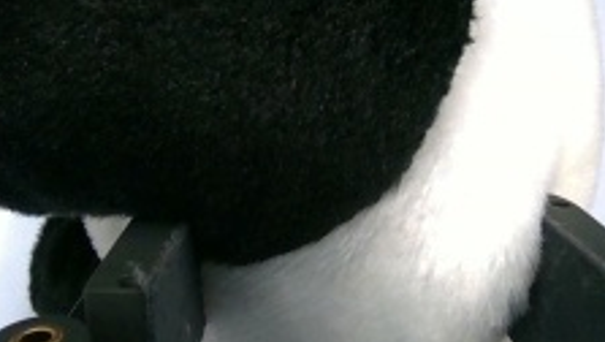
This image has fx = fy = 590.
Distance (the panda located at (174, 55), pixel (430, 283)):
4 cm
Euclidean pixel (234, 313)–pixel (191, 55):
4 cm
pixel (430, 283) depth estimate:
8 cm
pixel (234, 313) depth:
9 cm
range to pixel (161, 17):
7 cm
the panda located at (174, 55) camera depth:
7 cm
